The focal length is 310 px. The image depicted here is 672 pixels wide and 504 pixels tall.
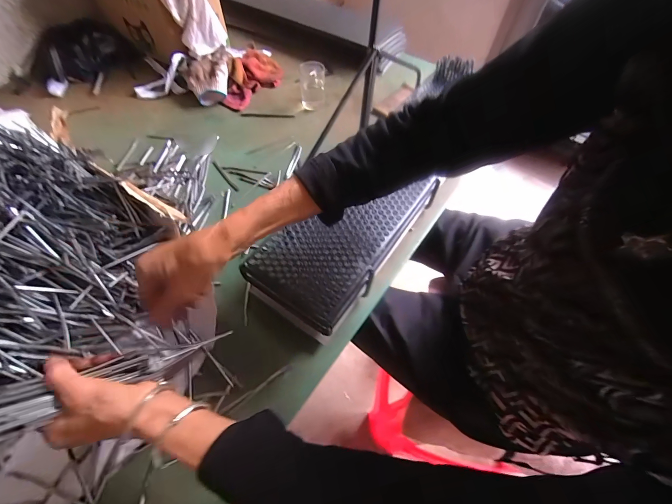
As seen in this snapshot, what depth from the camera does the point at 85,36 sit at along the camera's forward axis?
79.6 centimetres

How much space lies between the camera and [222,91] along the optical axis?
0.73 meters

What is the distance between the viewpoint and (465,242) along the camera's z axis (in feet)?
1.93

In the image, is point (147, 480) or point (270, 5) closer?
point (147, 480)

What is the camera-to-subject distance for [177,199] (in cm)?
58.0

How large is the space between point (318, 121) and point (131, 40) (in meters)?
0.59

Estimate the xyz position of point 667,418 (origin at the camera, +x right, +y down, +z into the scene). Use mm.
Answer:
(155, 78, 143)

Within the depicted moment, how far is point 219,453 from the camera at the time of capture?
26.7 centimetres

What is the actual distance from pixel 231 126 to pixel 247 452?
64.7cm

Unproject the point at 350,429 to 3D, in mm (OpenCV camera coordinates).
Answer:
(42, 524, 902)

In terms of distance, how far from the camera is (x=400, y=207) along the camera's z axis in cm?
46.0

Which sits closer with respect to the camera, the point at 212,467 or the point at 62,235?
the point at 212,467

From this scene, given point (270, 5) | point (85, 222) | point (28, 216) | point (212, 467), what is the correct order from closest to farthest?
1. point (212, 467)
2. point (28, 216)
3. point (85, 222)
4. point (270, 5)

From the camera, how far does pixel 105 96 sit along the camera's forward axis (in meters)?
0.75

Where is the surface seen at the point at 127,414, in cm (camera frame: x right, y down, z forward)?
(-18.9, 14.7, 27.7)

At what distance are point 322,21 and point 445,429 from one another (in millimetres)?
1299

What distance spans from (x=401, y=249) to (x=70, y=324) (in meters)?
0.50

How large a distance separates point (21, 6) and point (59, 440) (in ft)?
3.30

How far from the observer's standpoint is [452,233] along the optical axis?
60.9 centimetres

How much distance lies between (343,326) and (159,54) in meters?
0.95

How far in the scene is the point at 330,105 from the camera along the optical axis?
0.73 m

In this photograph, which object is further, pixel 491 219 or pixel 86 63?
pixel 86 63

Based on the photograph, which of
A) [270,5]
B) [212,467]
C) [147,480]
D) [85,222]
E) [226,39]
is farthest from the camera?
[270,5]
